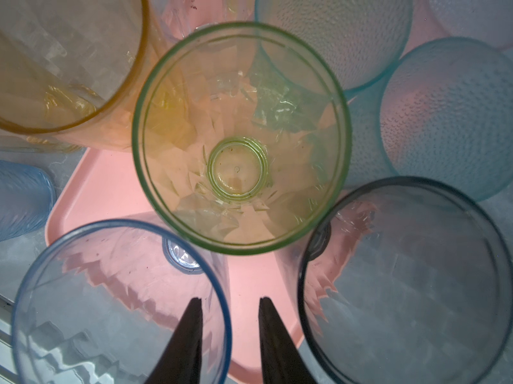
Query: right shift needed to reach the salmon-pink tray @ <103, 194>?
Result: nope
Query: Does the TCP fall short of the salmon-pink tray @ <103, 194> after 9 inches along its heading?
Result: nope
